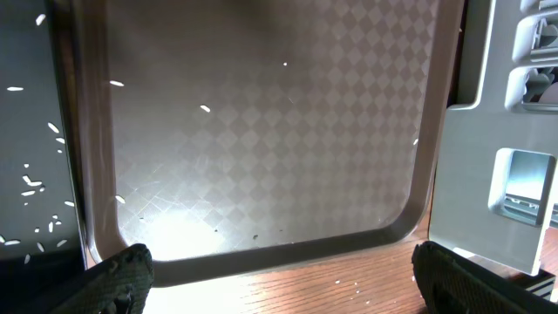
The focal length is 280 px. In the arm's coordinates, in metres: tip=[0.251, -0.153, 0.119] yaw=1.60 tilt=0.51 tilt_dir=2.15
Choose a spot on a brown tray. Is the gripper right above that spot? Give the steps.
Brown tray: pixel (277, 180)
Going straight down, the gripper lands at: (206, 171)
Error right in the image ≈ 0.057 m
Error up in the image ≈ -0.013 m
Image right, in the arm's axes = (cos(yaw), sin(yaw)) = (cos(1.60), sin(1.60)) = (-0.029, 1.000)
Image up, in the arm's axes = (-sin(yaw), cos(yaw)) = (-1.000, -0.029)
Move = error right · image right + error up · image up = 0.057 · (-0.029, 1.000) + (-0.013) · (-1.000, -0.029) = (0.011, 0.057) m
New position = tip + move = (0.251, -0.153) + (0.011, 0.057) = (0.262, -0.096) m
Distance to move = √(0.011² + 0.057²) = 0.058 m
Lined up (within 0.02 m)? 0.058 ≥ 0.02, so no
